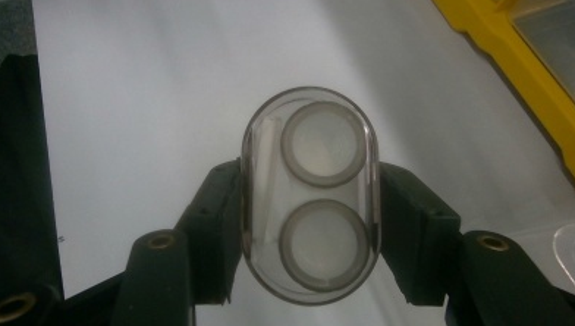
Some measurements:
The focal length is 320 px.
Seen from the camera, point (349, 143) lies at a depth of 3.1 in.
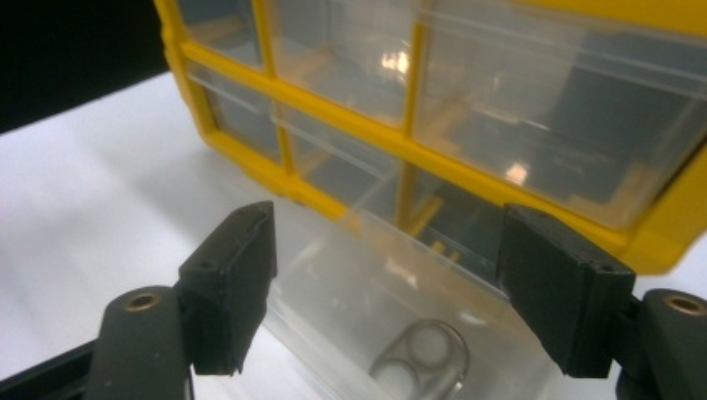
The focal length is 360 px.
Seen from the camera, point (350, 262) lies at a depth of 8.8 in.
